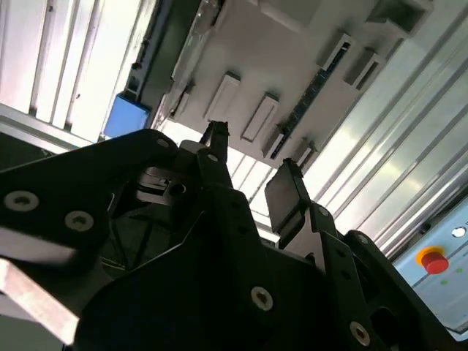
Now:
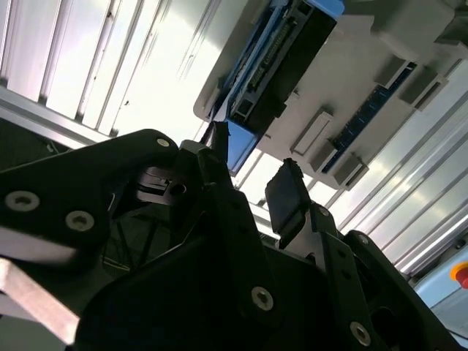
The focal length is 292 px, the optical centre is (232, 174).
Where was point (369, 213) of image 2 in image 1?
[331, 200]
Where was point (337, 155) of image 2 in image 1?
[284, 140]
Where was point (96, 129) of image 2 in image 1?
[51, 123]
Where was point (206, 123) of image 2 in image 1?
[156, 113]
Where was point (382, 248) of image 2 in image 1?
hidden
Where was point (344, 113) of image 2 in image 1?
[290, 98]
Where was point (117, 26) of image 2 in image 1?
[59, 20]
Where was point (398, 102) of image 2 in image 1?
[343, 84]
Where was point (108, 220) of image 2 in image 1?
on the gripper
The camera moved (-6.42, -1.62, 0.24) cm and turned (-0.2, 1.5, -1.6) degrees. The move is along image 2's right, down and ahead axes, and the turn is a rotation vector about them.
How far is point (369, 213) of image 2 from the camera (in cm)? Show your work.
Match in image 1: (331, 200)
Lens distortion: small
With the camera's turn undone = (331, 200) rotated by (0.2, -1.5, 1.6) degrees = (322, 201)
Disparity in x = 322 − 369 = -47 px
Pixels from centre = 322 − 232 = 90 px
Depth = (focal length × move right − pixels from centre × move ahead) / disparity = (292 × (-6.42) − 90 × 0.24) / (-47) = (-1874.64 − 21.6) / (-47) = -1896.24 / (-47) = 40.3 cm
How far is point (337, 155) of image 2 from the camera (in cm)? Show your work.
Match in image 1: (284, 140)
Lens distortion: small
With the camera's turn undone = (284, 140) rotated by (0.2, -1.5, 1.6) degrees = (277, 140)
Disparity in x = 277 − 337 = -60 px
Pixels from centre = 277 − 232 = 45 px
Depth = (focal length × move right − pixels from centre × move ahead) / disparity = (292 × (-6.42) − 45 × 0.24) / (-60) = (-1874.64 − 10.8) / (-60) = -1885.44 / (-60) = 31.4 cm
